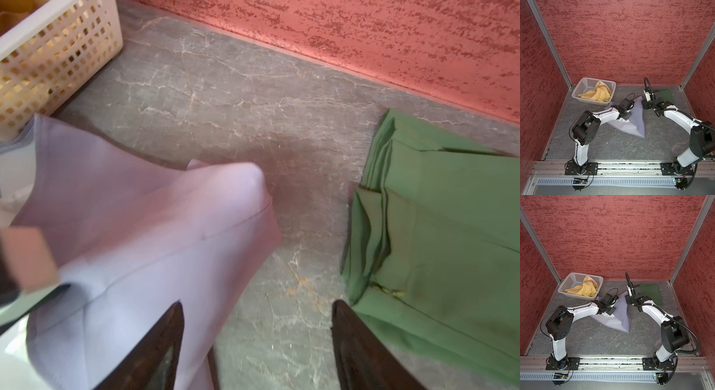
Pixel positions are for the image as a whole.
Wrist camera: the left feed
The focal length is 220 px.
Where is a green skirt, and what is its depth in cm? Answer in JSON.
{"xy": [454, 237], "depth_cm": 23.5}
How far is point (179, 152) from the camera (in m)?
0.28
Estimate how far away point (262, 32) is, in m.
0.36
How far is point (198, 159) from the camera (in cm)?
28.2
